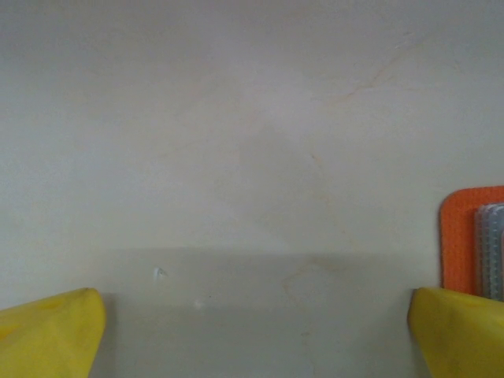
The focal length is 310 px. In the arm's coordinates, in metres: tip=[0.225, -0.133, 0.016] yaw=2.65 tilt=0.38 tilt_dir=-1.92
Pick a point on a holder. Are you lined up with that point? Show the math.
Holder: at (492, 244)
Where the gripper would land: (258, 299)
Gap right in the picture ~ 0.066 m
Gap up in the picture ~ 0.018 m
Picture right, in the arm's axes = (cos(yaw), sin(yaw)) = (cos(2.65), sin(2.65)) = (-0.882, 0.472)
Picture up, in the arm's axes = (-sin(yaw), cos(yaw)) = (-0.472, -0.882)
Move = gap right * picture right + gap up * picture up = 0.066 * (-0.882, 0.472) + 0.018 * (-0.472, -0.882) = (-0.067, 0.015) m
Goal = tip + move = (0.225, -0.133) + (-0.067, 0.015) = (0.158, -0.118) m
Length of the move = sqrt((-0.067)**2 + 0.015**2) = 0.069 m
Lined up (within 0.02 m)? 0.069 >= 0.02, so no
